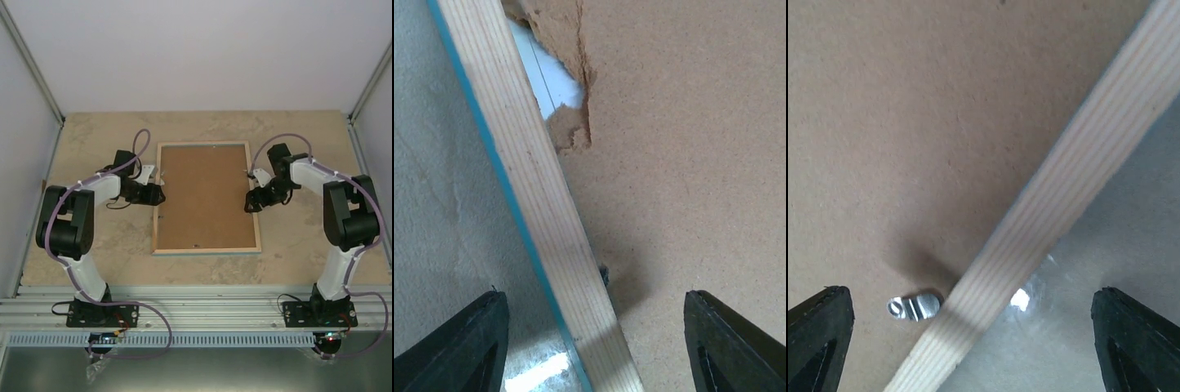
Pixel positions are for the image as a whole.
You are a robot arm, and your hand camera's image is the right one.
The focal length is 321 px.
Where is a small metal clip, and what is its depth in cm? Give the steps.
Pixel: (914, 306)
Edges: (913, 295), (919, 321)
Size in the image = sqrt((919 - 913)**2 + (321 - 295)**2) = 27 px
True size ~ 1.0 cm
Depth = focal length * true size / size in the image = 321 * 1.0 / 27 = 11.9 cm
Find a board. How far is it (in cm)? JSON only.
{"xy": [856, 122], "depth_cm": 11.5}
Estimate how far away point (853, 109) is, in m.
0.114
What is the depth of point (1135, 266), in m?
0.091
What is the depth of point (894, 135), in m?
0.110
